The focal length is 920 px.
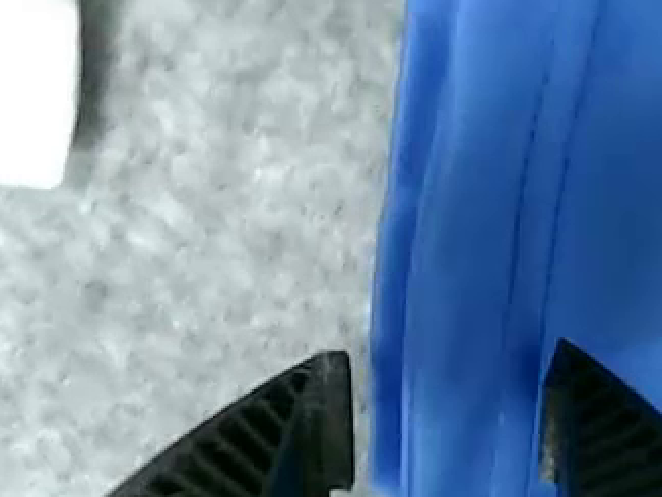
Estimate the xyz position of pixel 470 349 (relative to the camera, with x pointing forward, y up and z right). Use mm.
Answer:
(120, -13, 18)

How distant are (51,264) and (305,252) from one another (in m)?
0.037

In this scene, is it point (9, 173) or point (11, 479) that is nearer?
point (9, 173)

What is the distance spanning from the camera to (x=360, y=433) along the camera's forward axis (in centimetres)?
14.8

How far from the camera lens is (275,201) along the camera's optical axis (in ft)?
0.420

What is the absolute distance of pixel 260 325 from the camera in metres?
0.140

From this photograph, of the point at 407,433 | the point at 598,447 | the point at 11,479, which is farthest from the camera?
the point at 11,479

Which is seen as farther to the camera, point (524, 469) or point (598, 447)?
point (524, 469)

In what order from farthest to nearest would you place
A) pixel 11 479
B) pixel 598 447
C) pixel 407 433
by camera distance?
pixel 11 479 > pixel 407 433 > pixel 598 447

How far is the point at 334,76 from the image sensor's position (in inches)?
4.63

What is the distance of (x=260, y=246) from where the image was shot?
132mm

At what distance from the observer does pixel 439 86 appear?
112 millimetres

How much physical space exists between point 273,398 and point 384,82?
0.144 feet

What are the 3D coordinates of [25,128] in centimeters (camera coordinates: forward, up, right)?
(11.7, 1.5, -3.8)

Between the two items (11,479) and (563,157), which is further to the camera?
(11,479)

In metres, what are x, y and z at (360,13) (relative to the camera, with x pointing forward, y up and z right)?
(0.113, 0.029, 0.004)

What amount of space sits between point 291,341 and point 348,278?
15 millimetres

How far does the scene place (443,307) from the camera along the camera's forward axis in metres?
0.118

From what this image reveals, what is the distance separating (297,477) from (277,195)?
0.038 m

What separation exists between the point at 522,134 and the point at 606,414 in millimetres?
35

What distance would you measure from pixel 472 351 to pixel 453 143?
1.13 inches

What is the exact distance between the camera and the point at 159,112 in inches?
4.81

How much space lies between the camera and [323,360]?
0.431 feet
